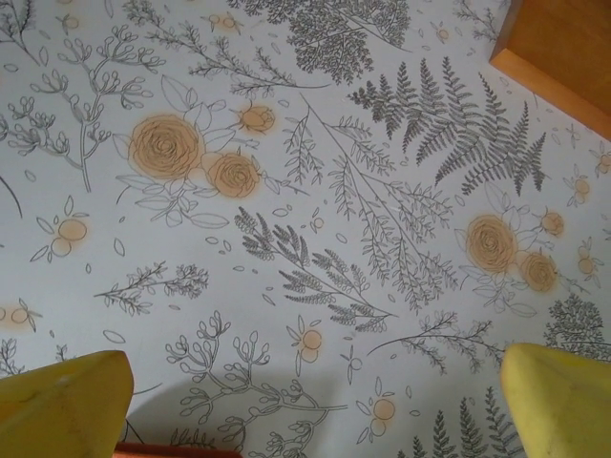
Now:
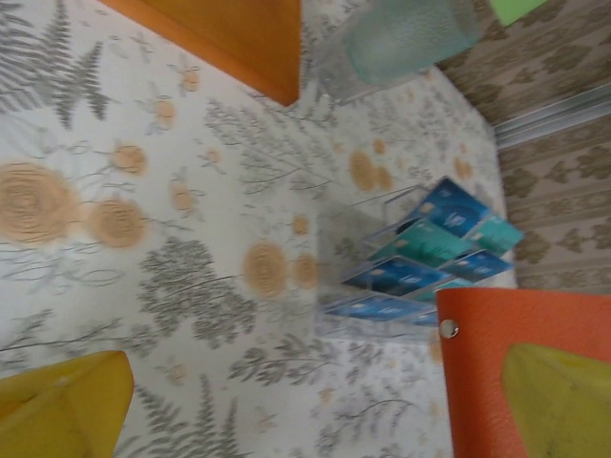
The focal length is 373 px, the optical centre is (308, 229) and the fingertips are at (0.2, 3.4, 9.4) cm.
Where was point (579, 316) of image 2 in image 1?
out of view
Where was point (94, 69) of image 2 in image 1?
[539, 152]
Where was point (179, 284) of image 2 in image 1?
[573, 336]
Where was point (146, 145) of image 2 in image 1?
[565, 214]
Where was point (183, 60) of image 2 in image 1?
[601, 146]
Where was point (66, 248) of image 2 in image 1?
[506, 281]
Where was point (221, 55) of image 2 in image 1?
out of view
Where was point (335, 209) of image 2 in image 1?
out of view
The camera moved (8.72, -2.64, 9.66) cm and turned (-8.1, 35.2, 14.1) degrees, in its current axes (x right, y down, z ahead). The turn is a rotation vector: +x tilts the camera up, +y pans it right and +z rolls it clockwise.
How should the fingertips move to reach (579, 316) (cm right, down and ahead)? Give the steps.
In image 1: out of view, so can't triangulate
Depth ≈ 13.7 cm
Right of the camera = (x - centre x) × depth / focal length = (579 - 308) × 13.7 / 373 = 10.0 cm
Down from the camera = (y - centre y) × depth / focal length = (316 - 229) × 13.7 / 373 = 3.2 cm
From the fingertips = (right, down, depth) - fingertips = (10.0, 3.2, 13.7) - (0.2, 3.4, 9.4) = (9.8, -0.2, 4.3) cm
Between the fingers? no
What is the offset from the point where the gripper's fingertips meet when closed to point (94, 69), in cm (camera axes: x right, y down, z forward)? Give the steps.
In image 1: (539, 152)
Lens distortion: small
Without the rotation = (539, 152) rotated by (8.1, -35.2, -14.1) degrees = (263, 87)
Shift in x = 263 - 94 = 169 px
Pixels from centre = 263 - 308 = -45 px
Depth = (focal length × move right - pixels from centre × move ahead) / shift = (373 × 8.72 - (-45) × 9.66) / 169 = (3252.56 - (-434.7)) / 169 = 3687.26 / 169 = 21.8 cm
Right of the camera ≈ -12.7 cm
Down from the camera ≈ -9.5 cm
From the fingertips = (right, down, depth) - fingertips = (-12.7, -9.5, 21.8) - (0.2, 3.4, 9.4) = (-12.9, -12.9, 12.4) cm
Between the fingers? no
